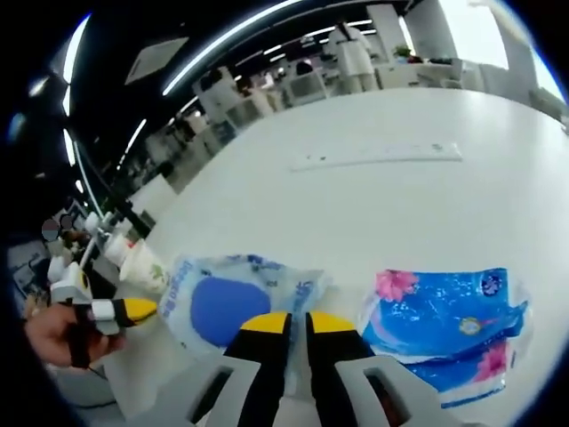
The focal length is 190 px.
1. Report the depth value at the flat white strip at (378, 158). Report lengths in m.
About 0.253 meters from the camera.
2. Report the depth value at the spot at (445, 152). Report lengths in m.
About 0.202 meters from the camera.
3. Report the depth value at the spot at (309, 230). Report lengths in m.
About 0.210 meters from the camera.
4. Report the depth value at the spot at (443, 286). Report lengths in m.
About 0.103 meters from the camera.
5. Report the depth value at the spot at (364, 177). Report lengths in m.
About 0.235 meters from the camera.
6. Report the depth value at the spot at (252, 179). Report lengths in m.
About 0.366 meters from the camera.
7. Which is closer: the spot at (455, 229), the spot at (353, 219)?
The spot at (455, 229), it seems.
8. How far from the flat white strip at (378, 158) is the spot at (443, 286)? Report lengths in m.
About 0.208 meters, straight-line.
